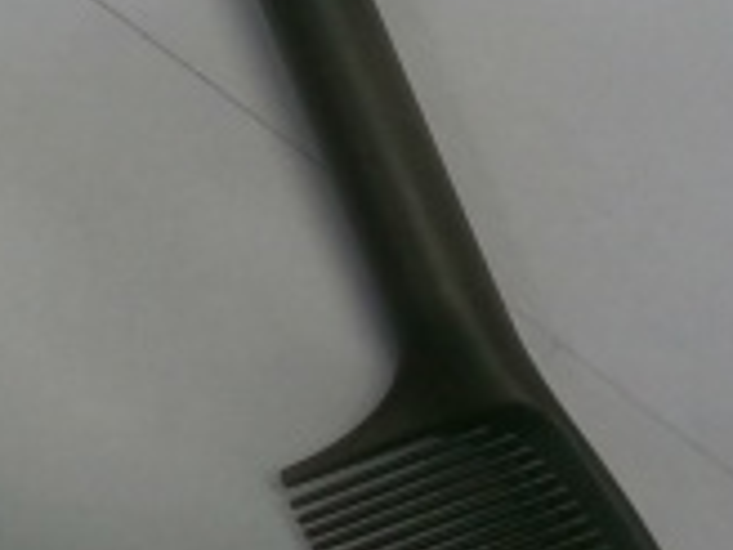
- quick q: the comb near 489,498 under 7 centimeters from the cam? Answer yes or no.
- No
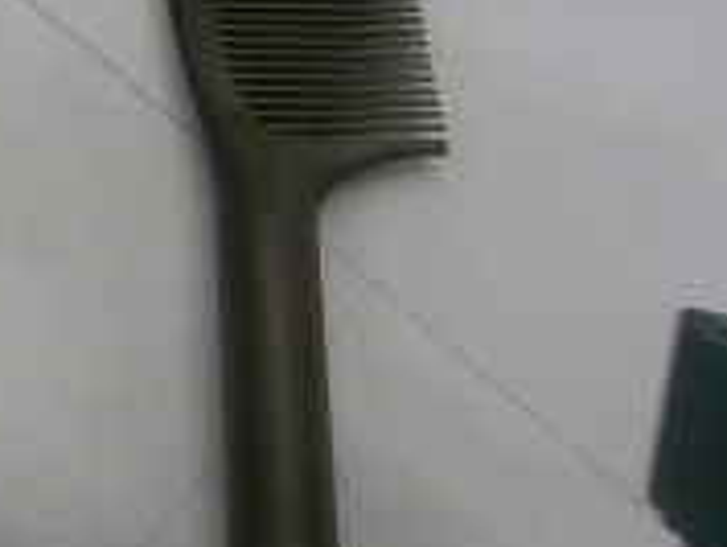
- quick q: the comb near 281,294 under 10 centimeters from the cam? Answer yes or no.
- No
